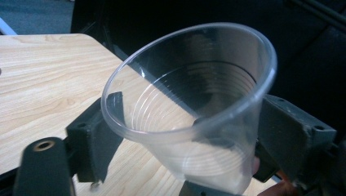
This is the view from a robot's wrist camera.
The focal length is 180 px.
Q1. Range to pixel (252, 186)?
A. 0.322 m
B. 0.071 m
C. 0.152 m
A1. A

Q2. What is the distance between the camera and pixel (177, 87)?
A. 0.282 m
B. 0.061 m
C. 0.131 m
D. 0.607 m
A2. C

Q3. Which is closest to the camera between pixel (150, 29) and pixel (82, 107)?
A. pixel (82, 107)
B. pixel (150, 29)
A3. A

